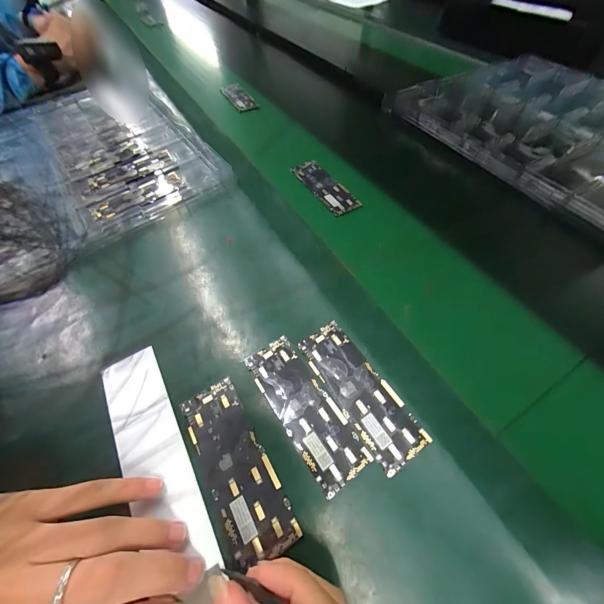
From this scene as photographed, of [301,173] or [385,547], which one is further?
[301,173]

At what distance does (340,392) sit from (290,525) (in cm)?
9.6

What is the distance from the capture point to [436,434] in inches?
7.94

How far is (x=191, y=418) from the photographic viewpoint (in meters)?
0.214

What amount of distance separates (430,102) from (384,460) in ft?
2.086

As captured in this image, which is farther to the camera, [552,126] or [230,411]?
[552,126]

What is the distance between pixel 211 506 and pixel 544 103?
0.778m

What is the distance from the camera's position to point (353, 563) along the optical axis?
0.169 m

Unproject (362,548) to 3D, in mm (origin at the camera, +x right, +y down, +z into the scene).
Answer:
(41, 165, 174)

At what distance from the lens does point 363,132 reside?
647 millimetres

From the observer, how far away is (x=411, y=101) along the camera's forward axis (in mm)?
506

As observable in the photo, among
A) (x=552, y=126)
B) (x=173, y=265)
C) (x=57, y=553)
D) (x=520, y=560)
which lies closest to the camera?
(x=57, y=553)

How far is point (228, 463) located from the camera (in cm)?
19.7

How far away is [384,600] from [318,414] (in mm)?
112

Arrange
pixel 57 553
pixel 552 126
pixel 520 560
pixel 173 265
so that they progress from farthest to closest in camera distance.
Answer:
pixel 552 126
pixel 173 265
pixel 520 560
pixel 57 553

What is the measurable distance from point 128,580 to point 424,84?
2.478ft

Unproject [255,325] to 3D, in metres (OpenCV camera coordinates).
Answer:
(-0.072, 0.036, 0.402)

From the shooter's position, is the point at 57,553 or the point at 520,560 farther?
the point at 520,560

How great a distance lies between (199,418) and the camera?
215mm

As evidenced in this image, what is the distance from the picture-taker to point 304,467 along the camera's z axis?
0.641ft

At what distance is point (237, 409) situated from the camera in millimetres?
218

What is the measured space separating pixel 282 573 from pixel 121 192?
0.451 m

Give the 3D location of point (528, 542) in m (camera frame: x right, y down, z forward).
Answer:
(0.147, 0.157, 0.170)
